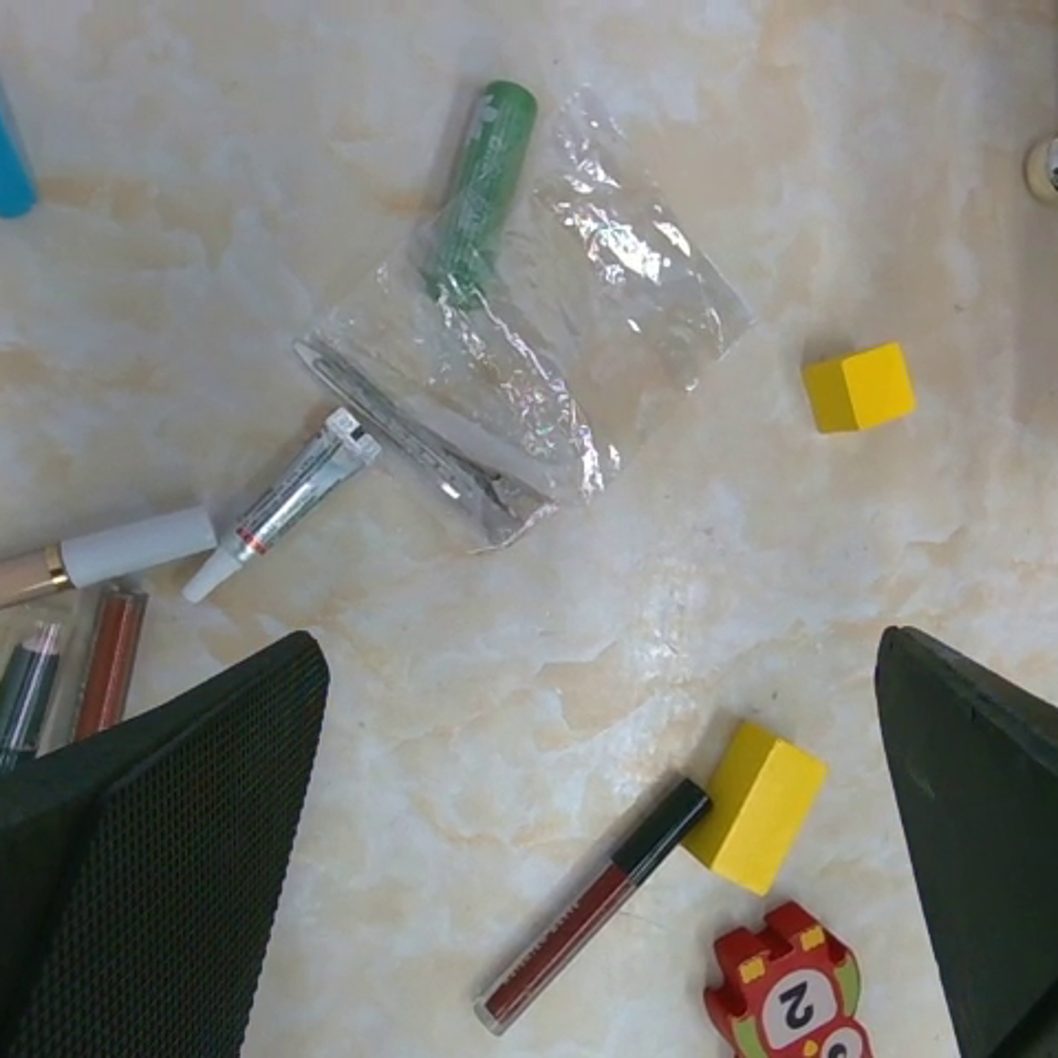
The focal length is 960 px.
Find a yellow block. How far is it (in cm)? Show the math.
Location: (768, 776)
Edge pixels: (720, 873), (787, 744)
Apparent span = sqrt((787 - 720)**2 + (873 - 744)**2) = 145 px
True span ~ 4.8 cm
Distance from the camera = focal length * true span / apparent span = 960 * 4.8 / 145 = 31.8 cm
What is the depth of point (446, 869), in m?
0.310
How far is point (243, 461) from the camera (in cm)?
28.3
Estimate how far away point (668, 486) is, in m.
0.329
